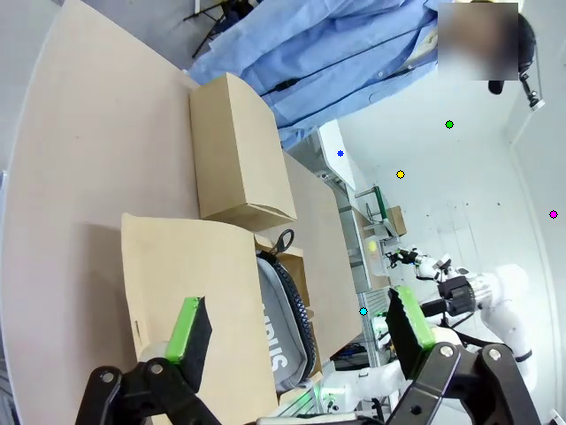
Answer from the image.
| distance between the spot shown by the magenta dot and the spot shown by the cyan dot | 2.40 m |
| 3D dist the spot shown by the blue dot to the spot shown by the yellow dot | 2.09 m |
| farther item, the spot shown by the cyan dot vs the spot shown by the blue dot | the spot shown by the cyan dot |
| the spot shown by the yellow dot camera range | 3.64 m |
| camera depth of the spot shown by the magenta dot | 2.53 m |
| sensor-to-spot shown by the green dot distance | 3.09 m |
